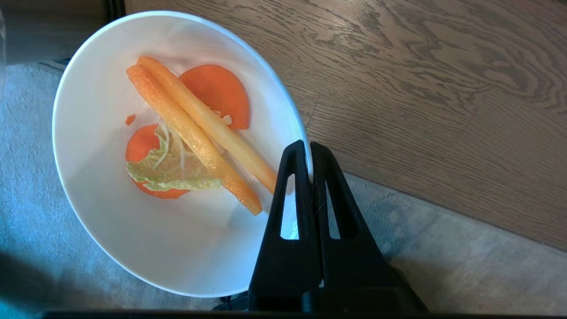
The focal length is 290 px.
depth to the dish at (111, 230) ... 13.8 cm
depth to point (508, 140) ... 57.8 cm
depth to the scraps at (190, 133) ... 13.1 cm
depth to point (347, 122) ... 58.5 cm
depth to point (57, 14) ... 41.2 cm
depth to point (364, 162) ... 62.1 cm
